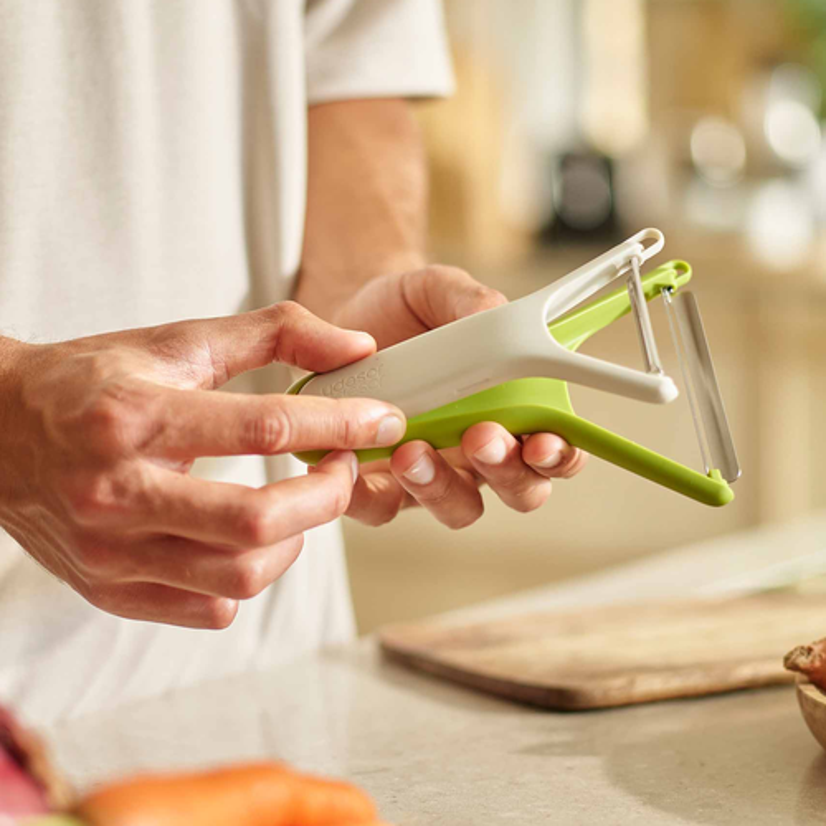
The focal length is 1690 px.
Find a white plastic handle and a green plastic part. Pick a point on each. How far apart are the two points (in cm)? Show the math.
White plastic handle: pixel (499, 349), depth ≈ 55.5 cm
Green plastic part: pixel (559, 410), depth ≈ 57.9 cm
Difference across the image ≈ 2.9 cm
Depth difference = 57.9 - 55.5 = 2.4 cm
Total distance = sqrt(difference across the image^2 + depth difference^2) = sqrt(2.9^2 + 2.4^2) = 3.8 cm
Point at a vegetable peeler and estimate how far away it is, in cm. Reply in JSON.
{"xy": [542, 369], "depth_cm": 55.3}
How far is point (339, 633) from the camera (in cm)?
84.9
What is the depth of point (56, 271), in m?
0.722
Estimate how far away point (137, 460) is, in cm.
50.6
